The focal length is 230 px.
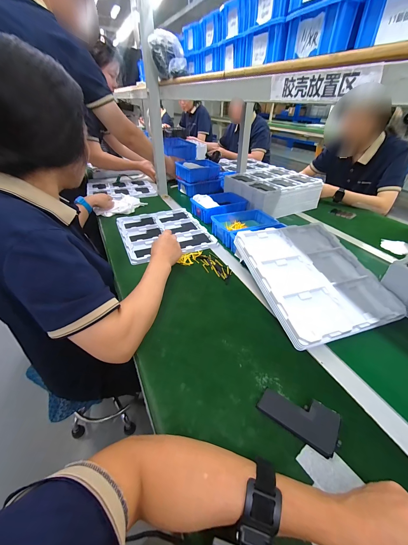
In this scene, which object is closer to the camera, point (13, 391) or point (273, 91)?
point (273, 91)

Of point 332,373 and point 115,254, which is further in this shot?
point 115,254

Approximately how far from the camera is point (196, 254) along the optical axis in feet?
2.302

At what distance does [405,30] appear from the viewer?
287 mm

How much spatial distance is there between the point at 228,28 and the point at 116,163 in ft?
2.810

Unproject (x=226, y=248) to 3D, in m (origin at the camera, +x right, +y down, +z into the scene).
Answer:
(0.073, -0.075, 0.739)

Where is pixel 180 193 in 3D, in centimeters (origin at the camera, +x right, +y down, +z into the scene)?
(-12.0, -40.5, 118.5)

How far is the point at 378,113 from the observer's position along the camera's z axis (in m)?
0.978

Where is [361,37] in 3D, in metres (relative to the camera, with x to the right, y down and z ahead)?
(0.225, -0.335, 0.335)

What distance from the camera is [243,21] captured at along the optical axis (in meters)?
0.515

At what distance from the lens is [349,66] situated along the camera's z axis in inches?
11.87

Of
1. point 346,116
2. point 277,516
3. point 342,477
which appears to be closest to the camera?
point 277,516

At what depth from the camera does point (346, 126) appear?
1.088 metres

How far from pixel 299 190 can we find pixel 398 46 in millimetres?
688

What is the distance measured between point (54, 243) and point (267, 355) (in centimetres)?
40.8

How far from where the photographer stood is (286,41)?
1.386 feet

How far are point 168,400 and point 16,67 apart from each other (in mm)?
544

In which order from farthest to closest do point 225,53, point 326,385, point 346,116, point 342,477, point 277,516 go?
point 346,116
point 225,53
point 326,385
point 342,477
point 277,516

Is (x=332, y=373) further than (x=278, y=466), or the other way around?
(x=332, y=373)

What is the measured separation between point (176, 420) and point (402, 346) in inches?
21.11

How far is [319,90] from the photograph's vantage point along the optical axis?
0.344 m

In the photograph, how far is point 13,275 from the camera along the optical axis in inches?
13.27

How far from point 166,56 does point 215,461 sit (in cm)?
108.5
